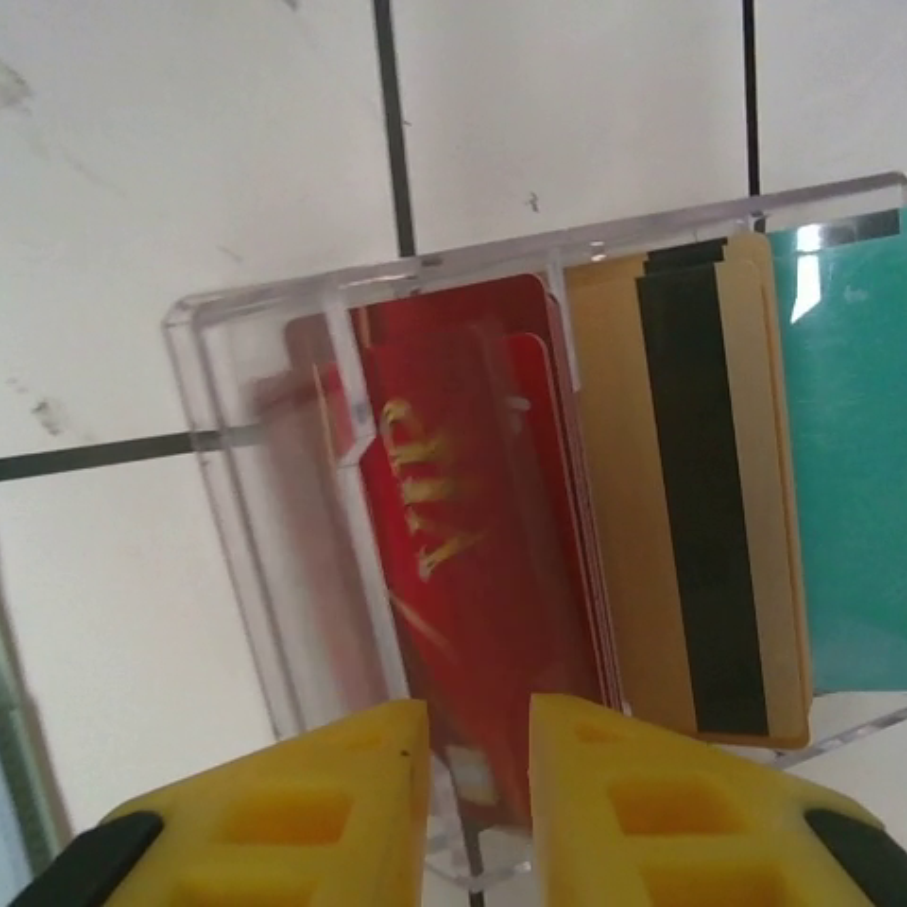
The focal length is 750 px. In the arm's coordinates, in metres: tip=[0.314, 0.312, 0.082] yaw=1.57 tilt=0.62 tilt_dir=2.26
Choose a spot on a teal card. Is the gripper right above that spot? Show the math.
Teal card: at (872, 435)
Spot straight below the gripper: (382, 658)
Error right in the image: about 0.080 m
Error up in the image: about 0.034 m
Image right, in the arm's axes = (cos(yaw), sin(yaw)) = (cos(1.57), sin(1.57)) = (0.001, 1.000)
Image up, in the arm's axes = (-sin(yaw), cos(yaw)) = (-1.000, 0.001)
Move = error right * image right + error up * image up = 0.080 * (0.001, 1.000) + 0.034 * (-1.000, 0.001) = (-0.034, 0.080) m
Goal = tip + move = (0.314, 0.312) + (-0.034, 0.080) = (0.280, 0.392) m
Length of the move = sqrt((-0.034)^2 + 0.080^2) = 0.087 m
Lined up (within 0.02 m)? 0.087 >= 0.02, so no
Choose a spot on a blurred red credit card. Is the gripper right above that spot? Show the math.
Blurred red credit card: at (475, 548)
Spot straight below the gripper: (382, 658)
Error right in the image: about 0.014 m
Error up in the image: about 0.018 m
Image right, in the arm's axes = (cos(yaw), sin(yaw)) = (cos(1.57), sin(1.57)) = (0.001, 1.000)
Image up, in the arm's axes = (-sin(yaw), cos(yaw)) = (-1.000, 0.001)
Move = error right * image right + error up * image up = 0.014 * (0.001, 1.000) + 0.018 * (-1.000, 0.001) = (-0.018, 0.014) m
Goal = tip + move = (0.314, 0.312) + (-0.018, 0.014) = (0.296, 0.326) m
Length of the move = sqrt((-0.018)^2 + 0.014^2) = 0.023 m
Lined up (within 0.02 m)? 0.023 >= 0.02, so no
